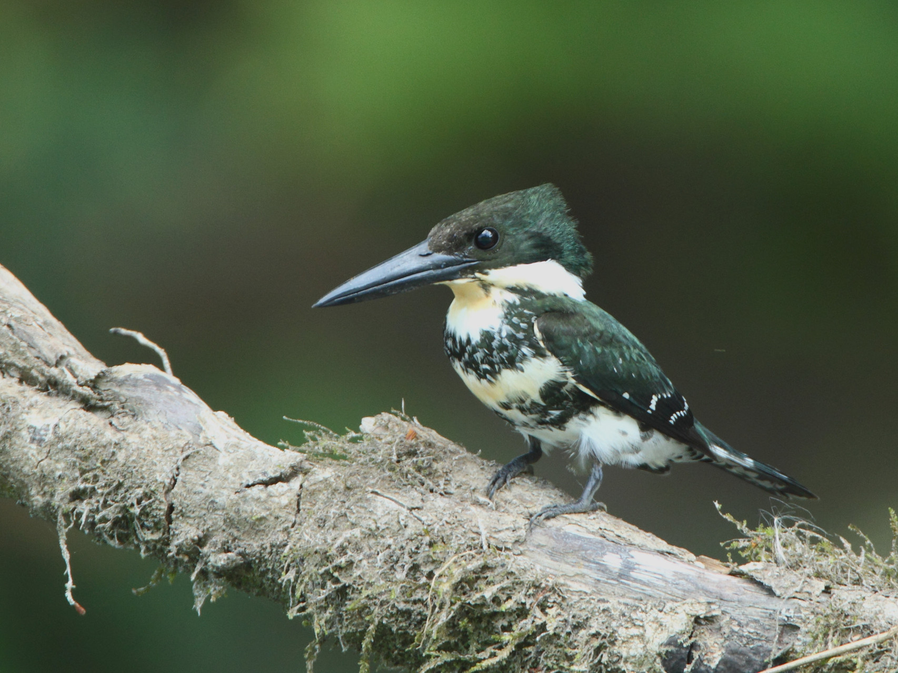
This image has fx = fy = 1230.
How far away from the viewer does the kingfisher at (551, 349) sit? 381 mm.
If you measured straight from the kingfisher at (551, 349) to the spot at pixel (669, 559) with a ruler, what would you get? 74 mm.
Taking depth into account, what's the distance between the spot at pixel (55, 461) and the spot at pixel (485, 364)? 132 mm.
Does the spot at pixel (485, 364) lie beyond 800 mm of the camera? Answer yes or no. No.
